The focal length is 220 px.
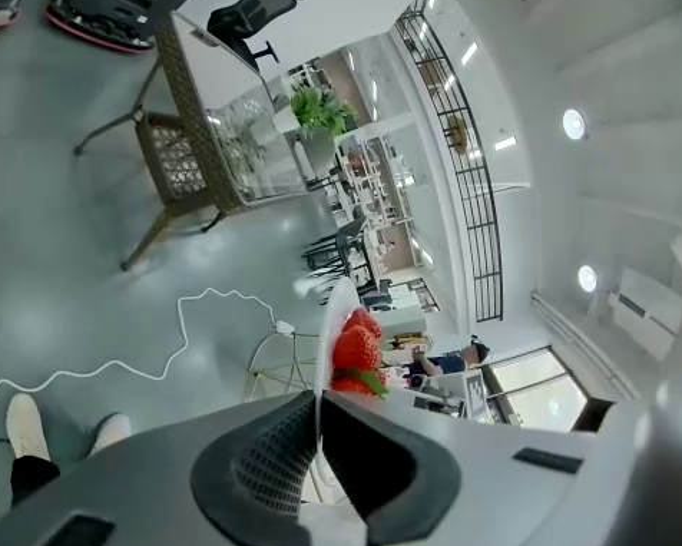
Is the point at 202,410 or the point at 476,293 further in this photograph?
the point at 476,293

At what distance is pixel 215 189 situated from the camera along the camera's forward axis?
42.0 cm

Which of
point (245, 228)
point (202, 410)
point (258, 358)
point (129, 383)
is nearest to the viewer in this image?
point (129, 383)

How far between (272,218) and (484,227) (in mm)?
4945

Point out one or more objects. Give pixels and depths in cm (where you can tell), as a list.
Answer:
- strawberries [354,348]: 13.1 cm
- plate [337,324]

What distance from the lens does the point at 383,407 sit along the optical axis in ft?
0.272

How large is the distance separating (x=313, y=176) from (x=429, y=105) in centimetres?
413.1

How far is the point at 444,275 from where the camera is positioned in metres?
5.360

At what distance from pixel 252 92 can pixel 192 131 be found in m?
0.494

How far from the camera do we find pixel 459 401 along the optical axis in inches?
8.60

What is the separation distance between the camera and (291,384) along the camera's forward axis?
1.412 m

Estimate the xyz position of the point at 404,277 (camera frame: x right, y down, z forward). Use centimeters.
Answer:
(172.7, 10.8, 581.1)

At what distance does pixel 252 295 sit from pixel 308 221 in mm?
1908

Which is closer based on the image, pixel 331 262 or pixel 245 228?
pixel 245 228

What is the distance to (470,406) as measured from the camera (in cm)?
21.7

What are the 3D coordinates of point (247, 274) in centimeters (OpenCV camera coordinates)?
(-63.6, 0.5, 138.2)

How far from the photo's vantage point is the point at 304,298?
2.169 m

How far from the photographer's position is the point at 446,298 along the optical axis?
5535mm
